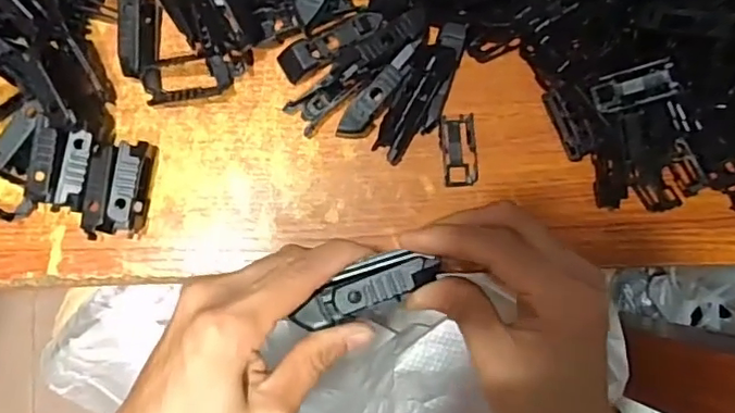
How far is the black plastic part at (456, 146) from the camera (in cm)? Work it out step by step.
Edge pixels: (459, 115), (467, 186)
True size ~ 4.1 cm
Size in pixels = sqrt((467 - 459)**2 + (186 - 115)**2) = 71 px
Focal length ~ 620 px
Depth = focal length * true size / size in pixels = 620 * 4.1 / 71 = 35.8 cm
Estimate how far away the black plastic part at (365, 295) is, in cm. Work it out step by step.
Edge pixels: (298, 325), (435, 257)
True size ~ 6.5 cm
Size in pixels = sqrt((435 - 298)**2 + (325 - 257)**2) = 153 px
Depth = focal length * true size / size in pixels = 620 * 6.5 / 153 = 26.3 cm
